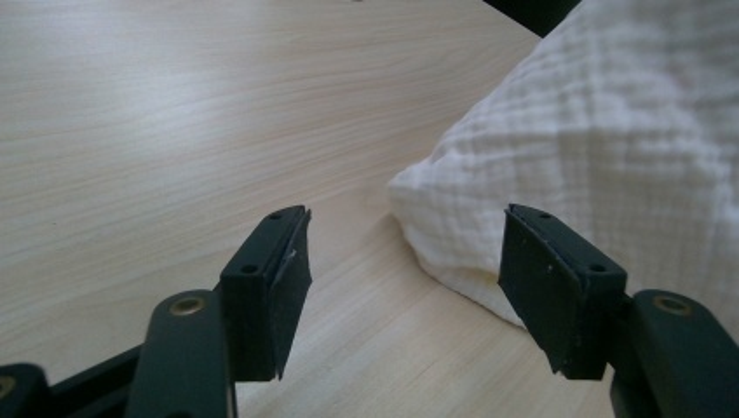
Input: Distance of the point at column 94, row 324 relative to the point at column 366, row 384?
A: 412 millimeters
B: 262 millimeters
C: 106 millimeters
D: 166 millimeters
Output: C
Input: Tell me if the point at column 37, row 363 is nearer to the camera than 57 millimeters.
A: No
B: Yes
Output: A
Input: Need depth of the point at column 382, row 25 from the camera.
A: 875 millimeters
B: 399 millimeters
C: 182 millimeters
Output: B
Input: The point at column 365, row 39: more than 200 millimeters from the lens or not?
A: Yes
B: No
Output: A
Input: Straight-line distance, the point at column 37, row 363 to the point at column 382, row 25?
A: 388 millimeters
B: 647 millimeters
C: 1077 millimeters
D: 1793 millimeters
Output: A
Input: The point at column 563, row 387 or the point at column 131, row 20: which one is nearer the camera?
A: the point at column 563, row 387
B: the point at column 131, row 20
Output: A
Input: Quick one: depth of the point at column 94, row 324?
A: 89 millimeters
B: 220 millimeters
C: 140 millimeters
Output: C
